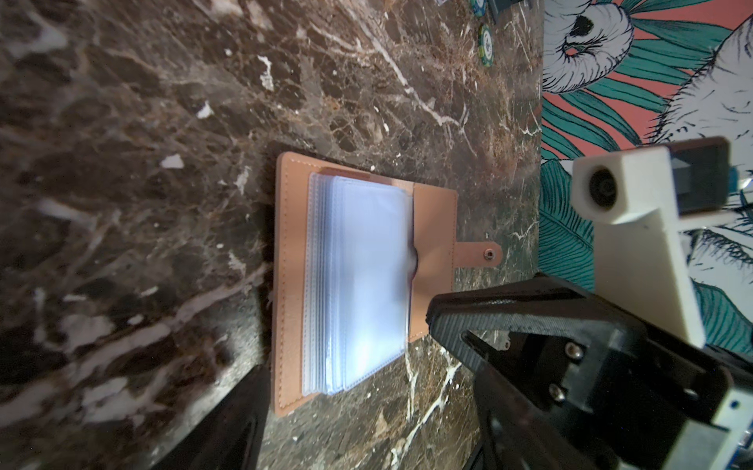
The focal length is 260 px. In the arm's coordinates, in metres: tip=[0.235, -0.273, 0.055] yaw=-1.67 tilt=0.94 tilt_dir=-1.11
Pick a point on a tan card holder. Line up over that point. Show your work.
Tan card holder: at (435, 268)
Where the gripper would land: (305, 348)
Offset right in the image ~ 0.115 m
Offset up in the image ~ 0.019 m
Image right, in the arm's axes = (cos(yaw), sin(yaw)) = (cos(-1.67), sin(-1.67)) = (-0.099, -0.995)
Image up, in the arm's axes = (-sin(yaw), cos(yaw)) = (0.995, -0.099)
Move = offset right * image right + offset up * image up = 0.115 * (-0.099, -0.995) + 0.019 * (0.995, -0.099) = (0.008, -0.116) m
New position = tip + move = (0.235, -0.273) + (0.008, -0.116) = (0.243, -0.389) m
Length of the move = sqrt(0.008**2 + (-0.116)**2) = 0.116 m
Lined up to begin with (within 0.02 m)? 0.116 >= 0.02, so no
